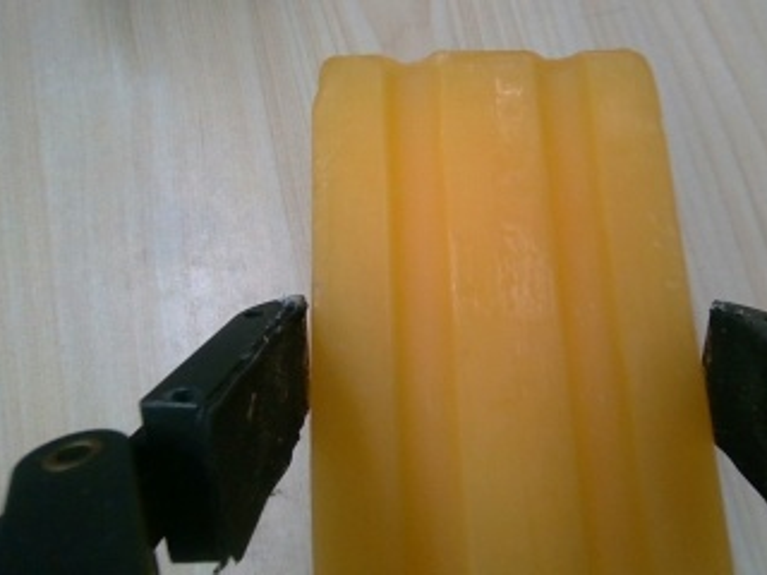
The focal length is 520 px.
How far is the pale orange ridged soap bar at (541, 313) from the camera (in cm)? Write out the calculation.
Actual size ≈ 6.4 cm
Endpoints: (312, 317), (688, 312)
Apparent size = sqrt((688 - 312)^2 + (317 - 312)^2) = 376 px
Distance from the camera = focal length * actual size / apparent size = 520 * 6.4 / 376 = 8.9 cm
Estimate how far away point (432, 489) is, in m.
0.08
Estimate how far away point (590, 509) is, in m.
0.08
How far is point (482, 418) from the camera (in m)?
0.08
